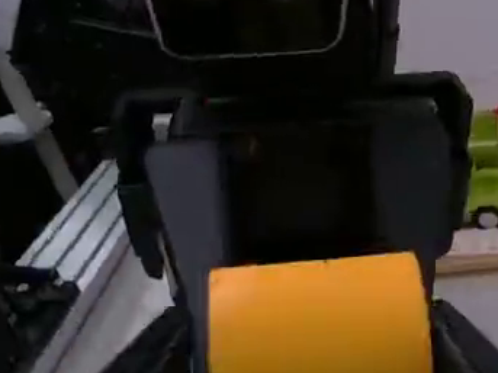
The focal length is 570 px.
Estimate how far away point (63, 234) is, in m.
0.661
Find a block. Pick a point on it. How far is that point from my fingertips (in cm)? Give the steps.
Where the fingertips would meet: at (309, 335), depth ≈ 9.5 cm
Block: at (321, 331), depth ≈ 7.9 cm
Ahead = object depth - fingertip depth = 7.9 - 9.5 = -1.6 cm
Right of the fingertips ≈ 0.2 cm
Down from the fingertips ≈ -0.6 cm
Total distance = sqrt(ahead^2 + right^2 + down^2) = sqrt((-1.6)^2 + 0.2^2 + (-0.6)^2) = 1.7 cm
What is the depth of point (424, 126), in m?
0.139
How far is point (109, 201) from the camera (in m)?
0.703
